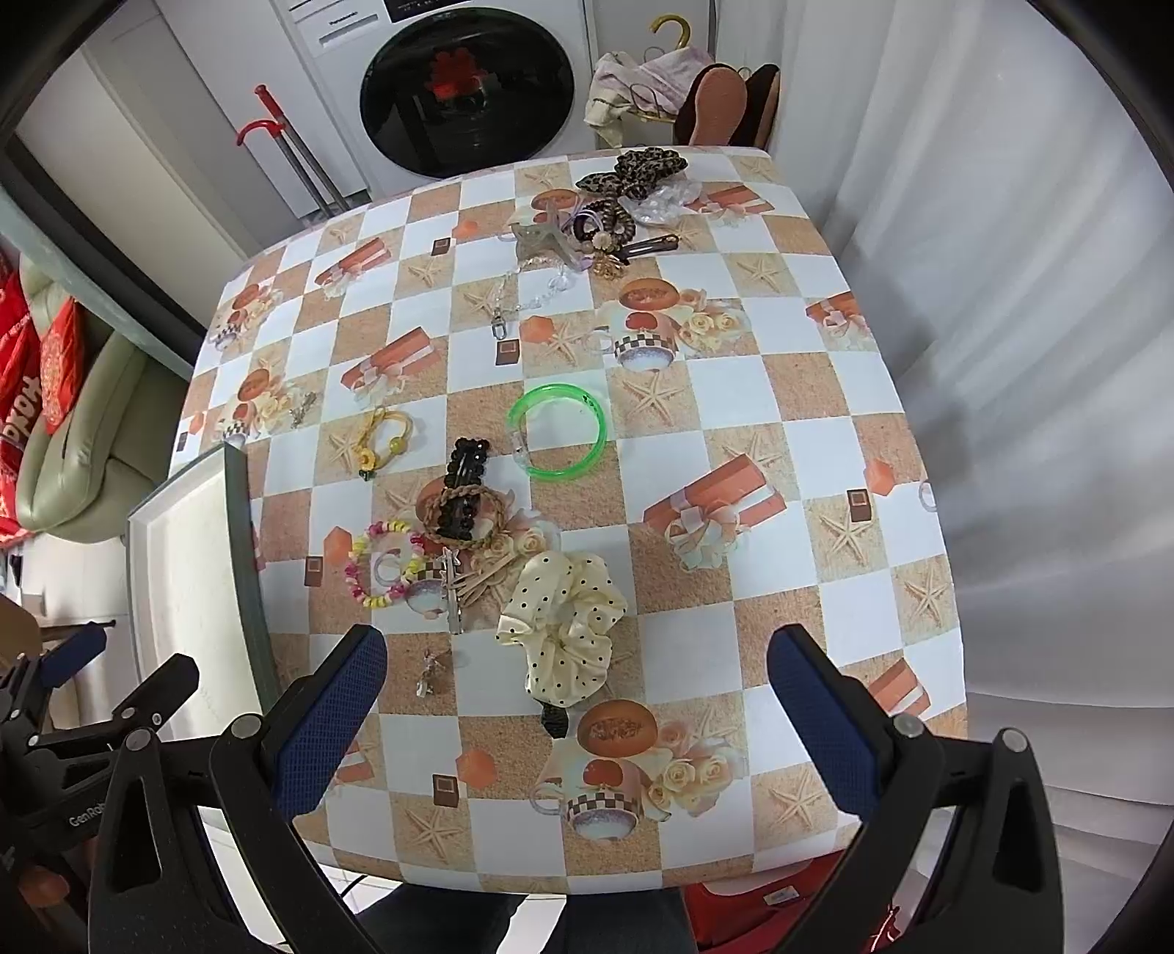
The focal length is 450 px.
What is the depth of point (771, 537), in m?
0.301
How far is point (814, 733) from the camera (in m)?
0.077
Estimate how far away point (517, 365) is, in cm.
36.1
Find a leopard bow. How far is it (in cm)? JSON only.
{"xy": [649, 169], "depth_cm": 36.4}
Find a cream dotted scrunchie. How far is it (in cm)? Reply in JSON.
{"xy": [562, 628], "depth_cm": 26.3}
